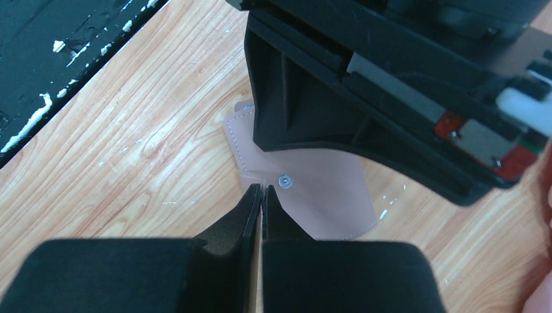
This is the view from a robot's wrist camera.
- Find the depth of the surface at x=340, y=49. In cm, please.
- ~8.6 centimetres
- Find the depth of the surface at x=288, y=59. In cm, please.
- ~10.6 centimetres
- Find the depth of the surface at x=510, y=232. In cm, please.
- ~23.2 centimetres
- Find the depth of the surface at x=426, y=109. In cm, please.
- ~6.8 centimetres
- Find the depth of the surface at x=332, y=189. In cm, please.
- ~18.5 centimetres
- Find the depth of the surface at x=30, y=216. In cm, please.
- ~17.6 centimetres
